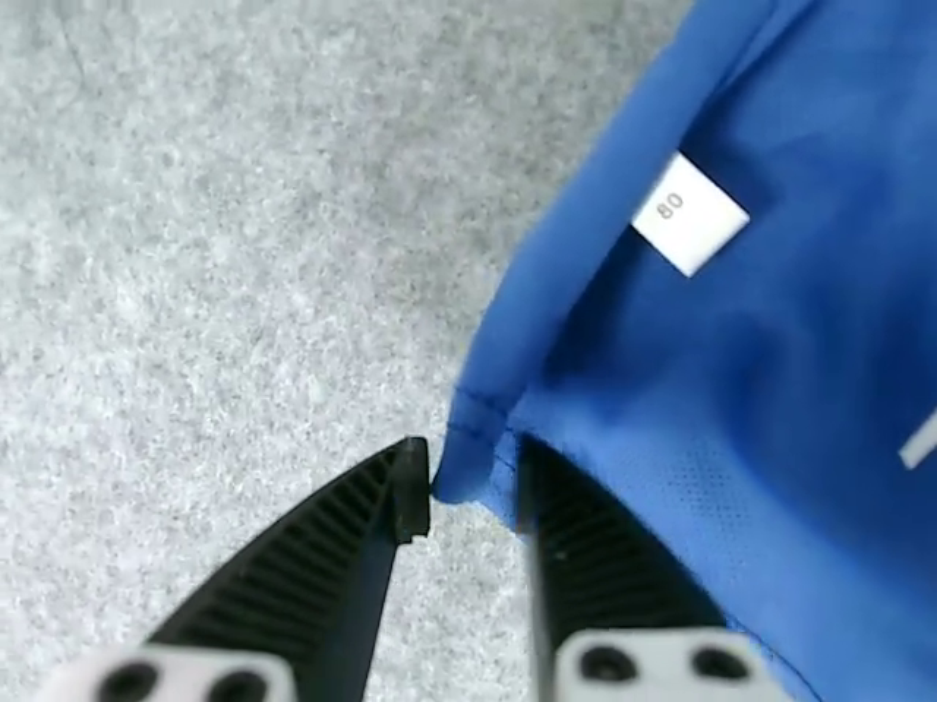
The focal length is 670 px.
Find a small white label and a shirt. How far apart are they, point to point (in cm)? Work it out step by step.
Small white label: pixel (688, 217), depth ≈ 12.1 cm
Shirt: pixel (732, 380), depth ≈ 12.3 cm
Gap across the image ≈ 3.1 cm
Depth gap = 12.3 − 12.1 = 0.2 cm
Distance = √(gap across the image² + depth gap²) = √(3.1² + 0.2²) = 3.1 cm
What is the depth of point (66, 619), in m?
0.217
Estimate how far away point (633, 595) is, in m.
0.086
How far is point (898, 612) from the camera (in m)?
0.120
